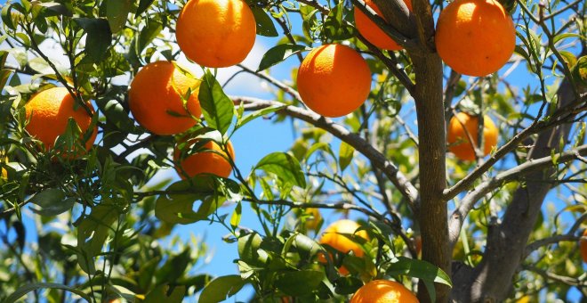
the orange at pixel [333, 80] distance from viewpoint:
100 centimeters.
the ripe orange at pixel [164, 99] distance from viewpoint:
106 centimeters.
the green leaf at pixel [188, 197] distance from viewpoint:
112 centimeters.
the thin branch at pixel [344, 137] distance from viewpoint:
123 centimeters.
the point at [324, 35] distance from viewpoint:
104 centimeters.
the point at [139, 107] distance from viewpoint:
107 centimeters.
